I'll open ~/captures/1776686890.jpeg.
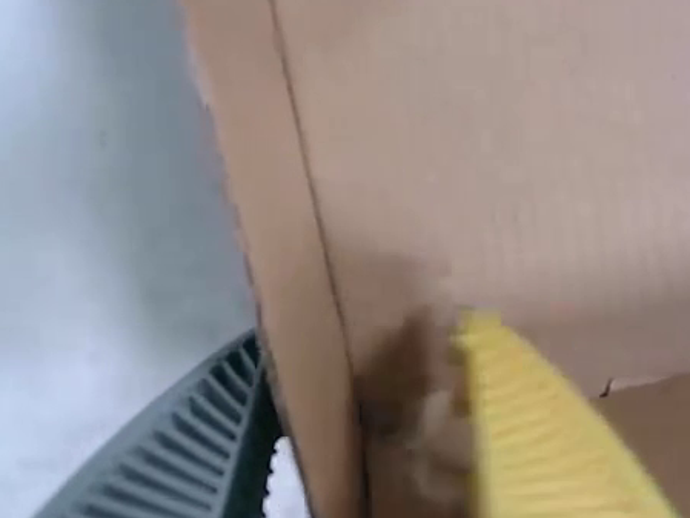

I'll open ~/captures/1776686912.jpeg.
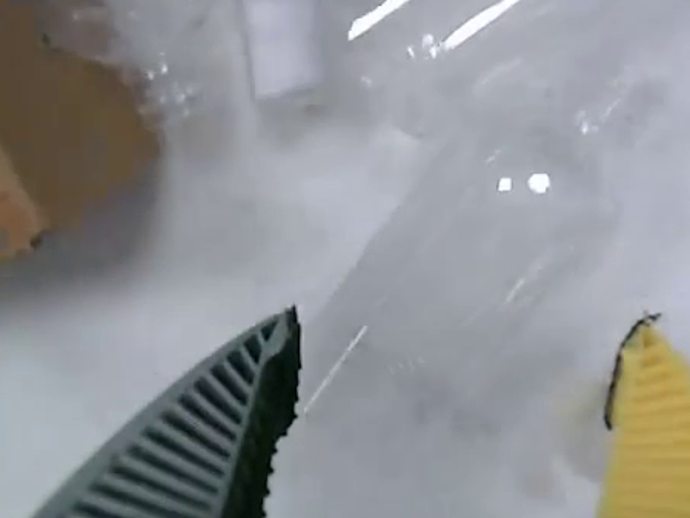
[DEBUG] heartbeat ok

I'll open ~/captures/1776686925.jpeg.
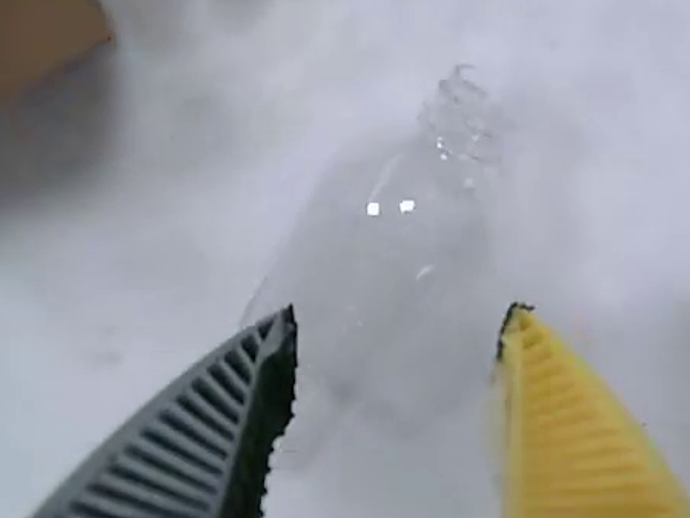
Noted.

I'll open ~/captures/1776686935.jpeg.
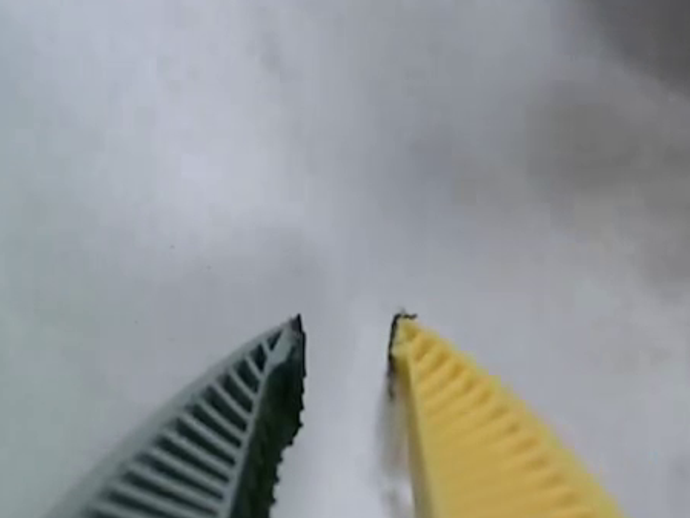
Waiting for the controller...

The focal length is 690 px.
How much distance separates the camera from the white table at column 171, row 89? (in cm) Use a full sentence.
The camera is separated from the white table at column 171, row 89 by 18.1 centimetres.

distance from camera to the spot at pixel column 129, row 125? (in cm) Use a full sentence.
Looking through the camera, the spot at pixel column 129, row 125 is about 18.1 centimetres away.

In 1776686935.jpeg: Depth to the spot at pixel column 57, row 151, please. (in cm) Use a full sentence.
From where the picture was taken, the spot at pixel column 57, row 151 is about 18.2 centimetres away.

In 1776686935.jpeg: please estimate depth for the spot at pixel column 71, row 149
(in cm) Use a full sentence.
The spot at pixel column 71, row 149 has a depth from the camera of 18.2 centimetres.

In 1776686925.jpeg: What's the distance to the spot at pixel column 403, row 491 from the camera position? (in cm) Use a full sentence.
The spot at pixel column 403, row 491 is at a depth of 24.6 centimetres.

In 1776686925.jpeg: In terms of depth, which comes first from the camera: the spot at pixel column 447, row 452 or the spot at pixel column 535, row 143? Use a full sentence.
Comparing the spot at pixel column 447, row 452 and the spot at pixel column 535, row 143, the smaller distance from the camera belongs to the spot at pixel column 535, row 143.

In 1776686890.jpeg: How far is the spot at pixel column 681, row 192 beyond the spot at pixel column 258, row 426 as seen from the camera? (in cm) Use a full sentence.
Relative to the spot at pixel column 258, row 426, the spot at pixel column 681, row 192 is further back by 3.2 centimetres.

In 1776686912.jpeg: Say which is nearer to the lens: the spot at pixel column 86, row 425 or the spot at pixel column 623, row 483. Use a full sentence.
In the depth comparison of the spot at pixel column 86, row 425 and the spot at pixel column 623, row 483, the closer one is the spot at pixel column 623, row 483.

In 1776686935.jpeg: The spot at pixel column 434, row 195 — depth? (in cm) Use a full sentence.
The distance from the camera to the spot at pixel column 434, row 195 is 16.7 centimetres.

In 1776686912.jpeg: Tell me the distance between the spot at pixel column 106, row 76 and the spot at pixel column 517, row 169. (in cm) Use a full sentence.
Measured in 3D, the distance from the spot at pixel column 106, row 76 to the spot at pixel column 517, row 169 is 11.2 centimetres.

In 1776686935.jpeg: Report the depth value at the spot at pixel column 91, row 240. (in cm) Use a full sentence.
The distance between the camera and the spot at pixel column 91, row 240 comes out to 17.7 centimetres.

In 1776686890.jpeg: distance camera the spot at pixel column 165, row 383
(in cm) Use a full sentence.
Seen from the camera, the spot at pixel column 165, row 383 lies at a depth of 14.4 centimetres.

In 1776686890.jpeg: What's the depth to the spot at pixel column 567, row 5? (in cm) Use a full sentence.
The distance between the lens and the spot at pixel column 567, row 5 is 12.8 centimetres.

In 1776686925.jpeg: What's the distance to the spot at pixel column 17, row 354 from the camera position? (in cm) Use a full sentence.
The distance between the camera and the spot at pixel column 17, row 354 comes out to 27.2 centimetres.

